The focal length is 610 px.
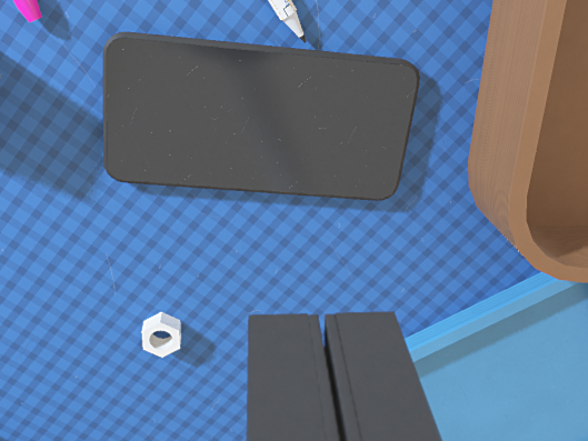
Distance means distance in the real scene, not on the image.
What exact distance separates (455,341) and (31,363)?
0.762 ft

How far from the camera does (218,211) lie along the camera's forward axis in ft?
0.99

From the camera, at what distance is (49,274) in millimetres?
308

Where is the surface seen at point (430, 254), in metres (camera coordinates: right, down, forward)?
(0.072, 0.018, 0.326)

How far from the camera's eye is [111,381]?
0.34 metres

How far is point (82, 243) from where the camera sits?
0.993 feet

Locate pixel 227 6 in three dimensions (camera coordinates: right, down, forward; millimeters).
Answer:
(-29, -93, 264)

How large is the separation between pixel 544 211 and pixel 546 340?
83 mm

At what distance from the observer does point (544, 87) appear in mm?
243

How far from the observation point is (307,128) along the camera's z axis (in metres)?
0.28

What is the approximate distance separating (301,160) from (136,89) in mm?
82

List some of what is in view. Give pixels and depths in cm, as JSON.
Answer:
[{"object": "nut", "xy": [161, 343], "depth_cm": 32.6}, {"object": "phone", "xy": [255, 117], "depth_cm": 27.7}, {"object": "tray", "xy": [529, 381], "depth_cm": 36.5}]

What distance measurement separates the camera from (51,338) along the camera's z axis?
0.32 m

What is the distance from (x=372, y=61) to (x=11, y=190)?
18.0 cm

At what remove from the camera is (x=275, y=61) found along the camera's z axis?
0.878ft
